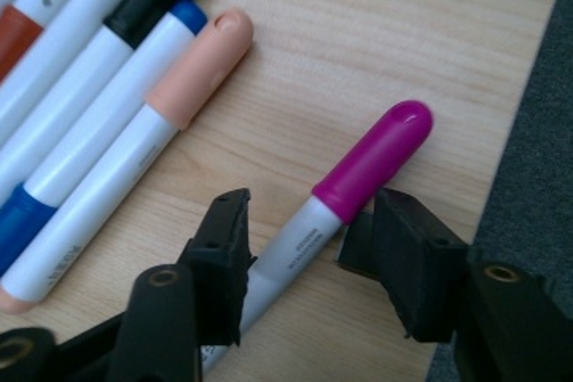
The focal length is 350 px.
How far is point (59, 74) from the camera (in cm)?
13.0
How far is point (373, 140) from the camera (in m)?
0.116
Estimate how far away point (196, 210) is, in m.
0.131
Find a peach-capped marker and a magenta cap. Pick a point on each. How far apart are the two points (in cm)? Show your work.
Peach-capped marker: at (179, 94), depth ≈ 12.1 cm
Magenta cap: at (368, 166), depth ≈ 11.5 cm
Gap across the image ≈ 7.0 cm
Depth gap = 12.1 - 11.5 = 0.6 cm
Straight-line distance = √(gap across the image² + depth gap²) = √(7.0² + 0.6²) = 7.0 cm
